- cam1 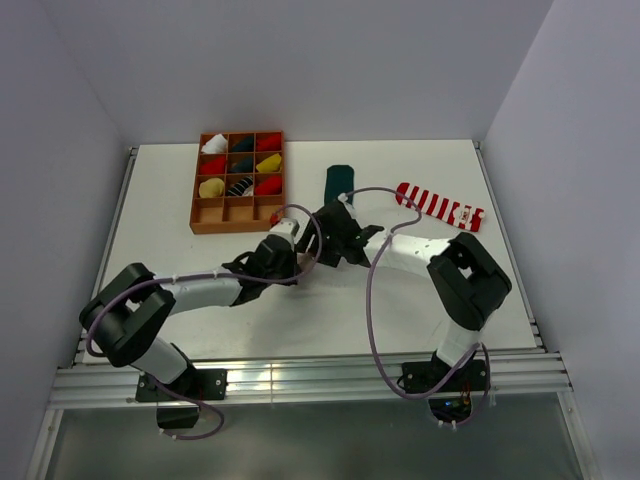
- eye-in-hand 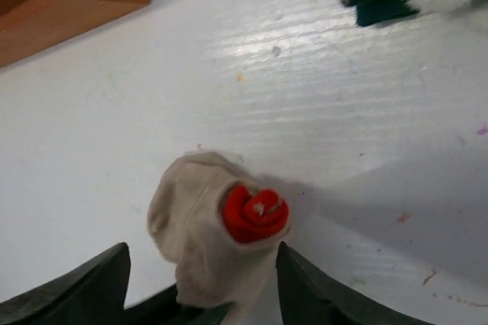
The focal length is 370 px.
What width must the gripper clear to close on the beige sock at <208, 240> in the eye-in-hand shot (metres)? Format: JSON {"value_m": 0.077}
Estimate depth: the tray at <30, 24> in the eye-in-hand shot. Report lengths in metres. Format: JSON {"value_m": 0.182}
